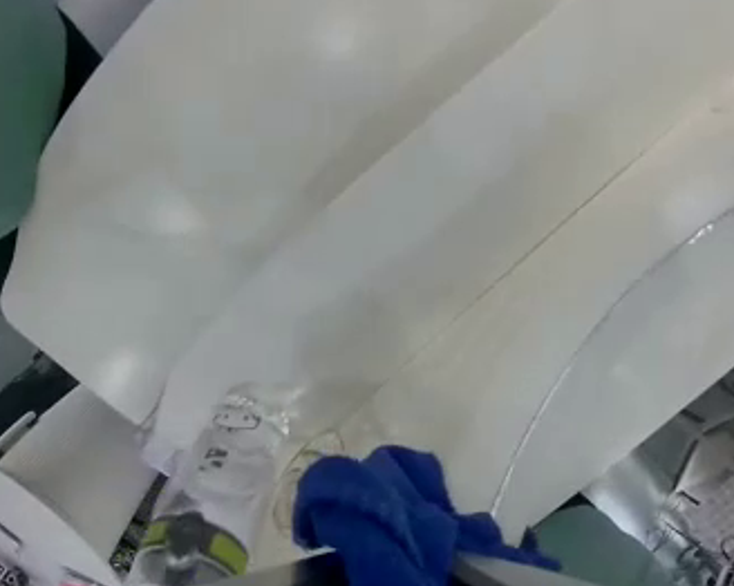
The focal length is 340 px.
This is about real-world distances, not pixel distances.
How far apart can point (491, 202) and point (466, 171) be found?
29 mm

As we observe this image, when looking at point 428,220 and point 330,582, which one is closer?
point 330,582

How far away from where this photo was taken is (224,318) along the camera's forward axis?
0.272 m

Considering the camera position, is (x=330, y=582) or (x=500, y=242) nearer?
(x=330, y=582)

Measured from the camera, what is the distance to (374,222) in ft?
0.825

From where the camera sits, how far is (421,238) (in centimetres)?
25.2

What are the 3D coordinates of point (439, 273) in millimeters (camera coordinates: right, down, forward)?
(54, -15, 257)

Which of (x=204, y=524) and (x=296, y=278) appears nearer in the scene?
(x=204, y=524)

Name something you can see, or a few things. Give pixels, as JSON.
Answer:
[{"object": "blue cloth", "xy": [377, 499]}]

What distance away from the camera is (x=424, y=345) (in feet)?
0.872

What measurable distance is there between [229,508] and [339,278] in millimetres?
174

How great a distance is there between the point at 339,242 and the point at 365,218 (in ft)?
0.086

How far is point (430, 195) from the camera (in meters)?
0.246

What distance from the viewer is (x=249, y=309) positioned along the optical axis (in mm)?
268

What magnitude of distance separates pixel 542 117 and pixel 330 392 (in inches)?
10.58

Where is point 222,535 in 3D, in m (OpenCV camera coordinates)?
(-0.080, 0.121, 0.141)

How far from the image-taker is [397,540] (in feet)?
0.248

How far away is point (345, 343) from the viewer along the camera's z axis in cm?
27.0
